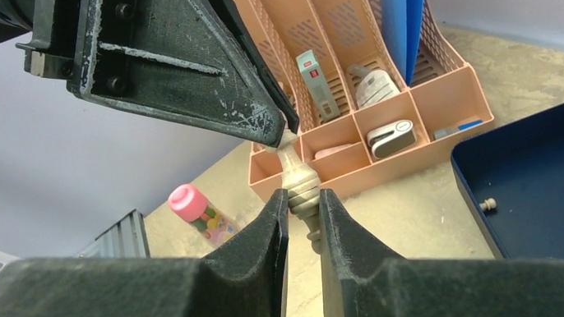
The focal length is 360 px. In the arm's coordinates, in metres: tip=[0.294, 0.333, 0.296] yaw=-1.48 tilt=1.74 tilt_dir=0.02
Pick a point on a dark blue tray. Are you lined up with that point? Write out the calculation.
Dark blue tray: pixel (542, 163)
Where the gripper would land, going straight down: (304, 195)
Offset right in the picture ~ 0.179 m
Offset up in the picture ~ 0.210 m
Picture right, in the arm's axes = (cos(yaw), sin(yaw)) = (cos(-1.48), sin(-1.48)) = (0.091, -0.996)
Picture up, in the arm's axes = (-sin(yaw), cos(yaw)) = (0.996, 0.091)
Move = offset right * picture right + offset up * picture up = 0.179 * (0.091, -0.996) + 0.210 * (0.996, 0.091) = (0.225, -0.159) m
Goal = tip + move = (0.294, 0.333) + (0.225, -0.159) = (0.519, 0.174) m
Length of the move = sqrt(0.225**2 + (-0.159)**2) = 0.276 m
Lined up (within 0.02 m)? 0.276 >= 0.02, so no
